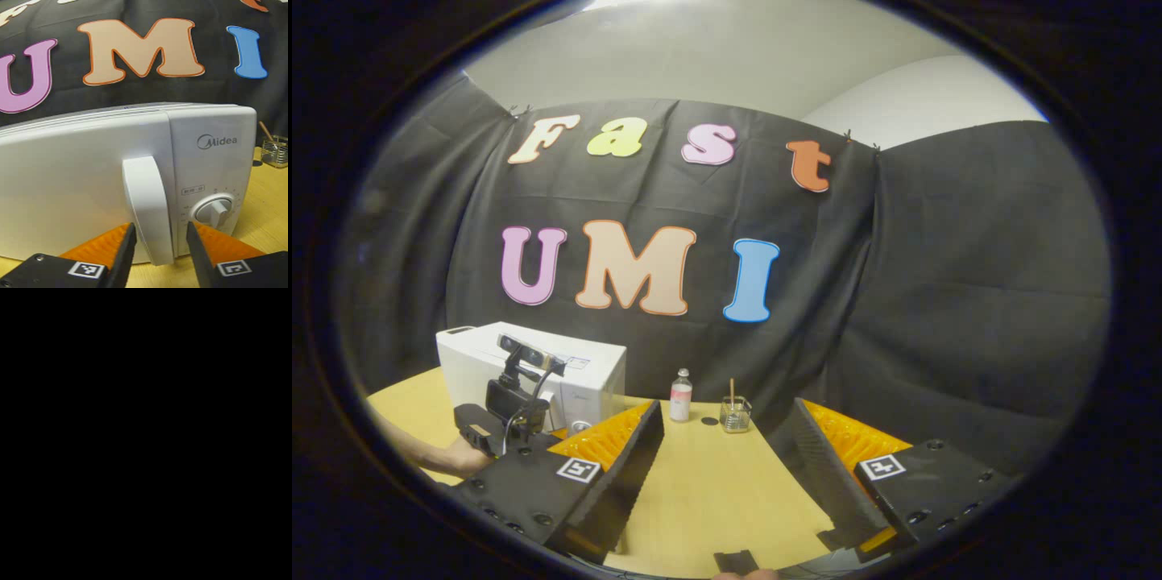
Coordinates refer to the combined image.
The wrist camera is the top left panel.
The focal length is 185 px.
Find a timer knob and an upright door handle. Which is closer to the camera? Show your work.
Timer knob: pixel (213, 211), depth ≈ 15.6 cm
Upright door handle: pixel (147, 208), depth ≈ 11.6 cm
Comparison: 11.6 < 15.6
Closer to the camera: upright door handle
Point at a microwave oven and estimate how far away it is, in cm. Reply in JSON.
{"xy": [88, 176], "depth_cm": 12.8}
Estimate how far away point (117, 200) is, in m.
0.140
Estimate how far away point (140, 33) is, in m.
0.421
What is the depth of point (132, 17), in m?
0.393
